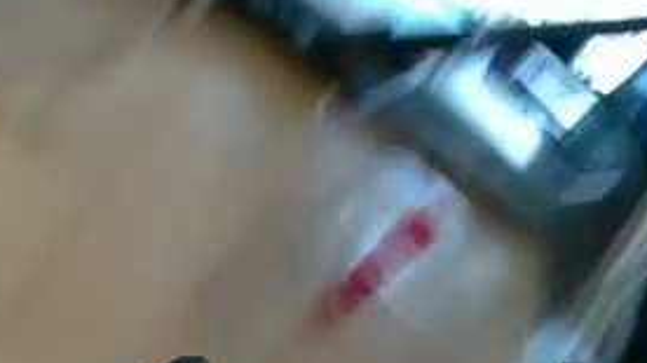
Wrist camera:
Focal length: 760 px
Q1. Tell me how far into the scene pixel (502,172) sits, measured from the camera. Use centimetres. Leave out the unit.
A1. 55.2

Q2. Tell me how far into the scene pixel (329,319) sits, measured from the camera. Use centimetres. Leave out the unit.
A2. 38.0

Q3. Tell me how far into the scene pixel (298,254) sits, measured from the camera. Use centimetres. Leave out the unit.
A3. 40.0

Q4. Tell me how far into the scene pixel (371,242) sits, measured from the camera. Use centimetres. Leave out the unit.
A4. 44.4

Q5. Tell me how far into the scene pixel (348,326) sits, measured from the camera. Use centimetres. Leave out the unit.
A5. 38.5

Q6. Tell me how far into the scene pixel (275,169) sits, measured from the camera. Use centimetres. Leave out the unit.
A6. 43.6

